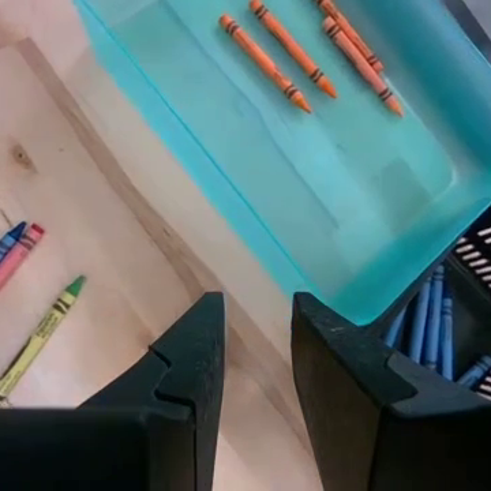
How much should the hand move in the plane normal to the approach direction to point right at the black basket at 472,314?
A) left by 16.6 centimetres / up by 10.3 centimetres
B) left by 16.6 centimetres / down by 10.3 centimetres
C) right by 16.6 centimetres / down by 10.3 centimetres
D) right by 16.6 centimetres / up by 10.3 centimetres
C
